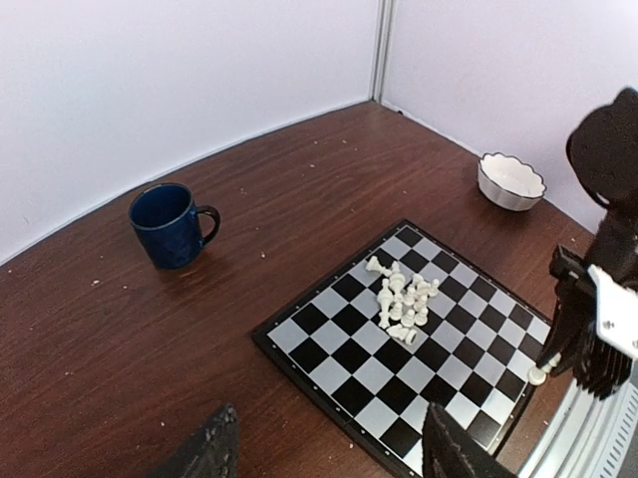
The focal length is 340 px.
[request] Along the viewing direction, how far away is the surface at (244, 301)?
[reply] approx. 40.1cm
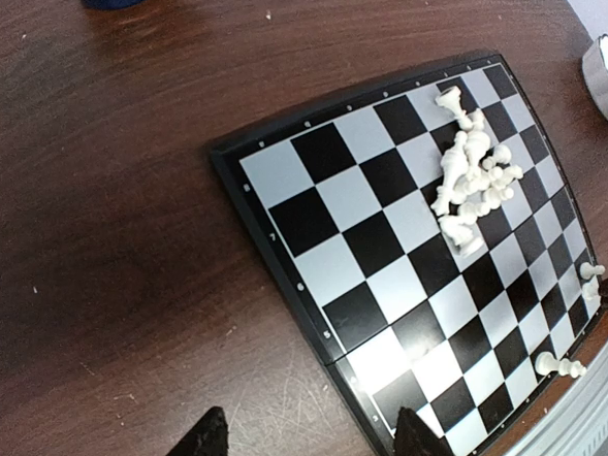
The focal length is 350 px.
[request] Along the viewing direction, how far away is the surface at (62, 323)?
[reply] approx. 17.3cm
